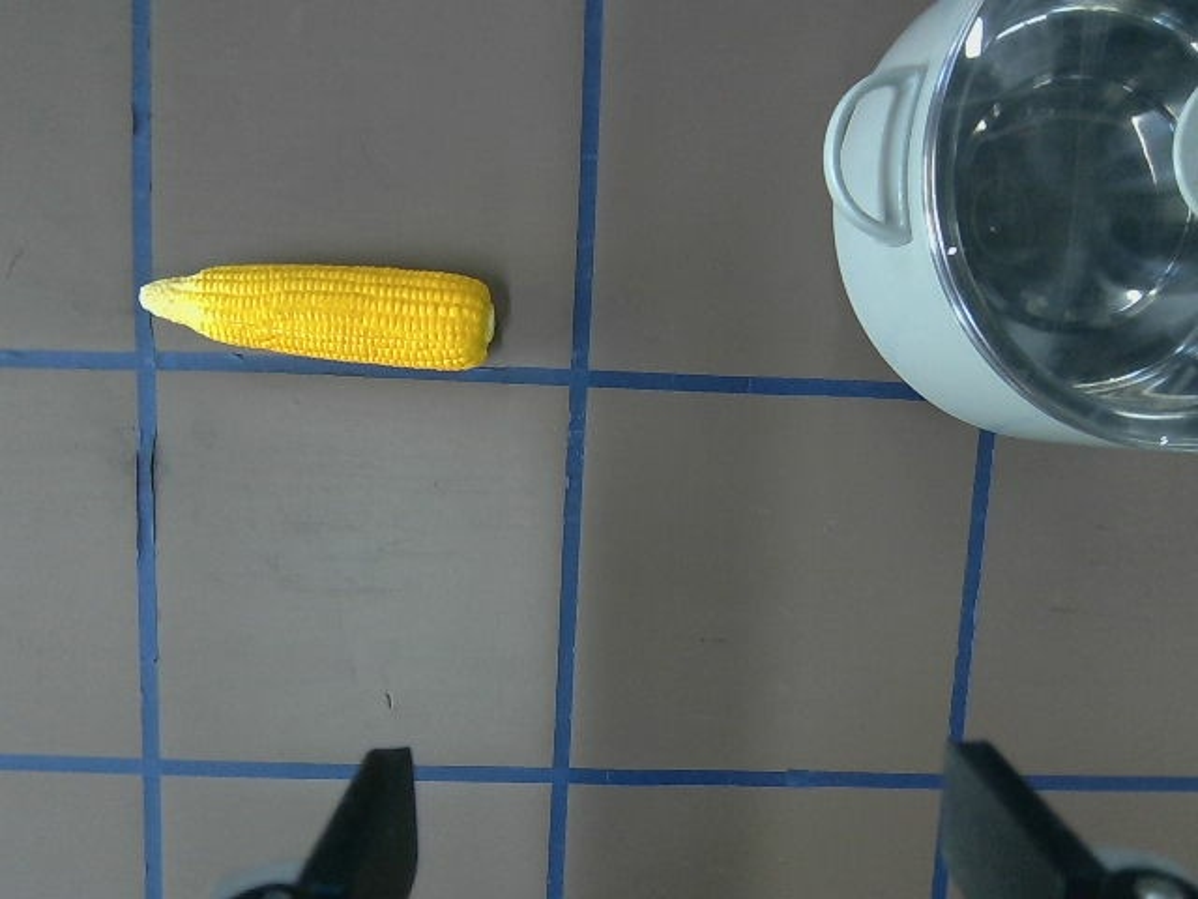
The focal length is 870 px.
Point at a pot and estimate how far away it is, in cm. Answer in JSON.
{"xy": [901, 281], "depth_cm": 39.2}
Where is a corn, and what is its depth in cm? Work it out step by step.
Position in the image: (328, 317)
Edge pixels: (139, 294), (497, 326)
Size in the image = √((497 - 139)² + (326 - 294)²) = 359 px
True size ≈ 18.7 cm
Depth = focal length · true size / size in the image = 870 · 18.7 / 359 = 45.3 cm
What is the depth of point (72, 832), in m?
0.510
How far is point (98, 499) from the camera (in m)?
0.488
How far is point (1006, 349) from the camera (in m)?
0.368
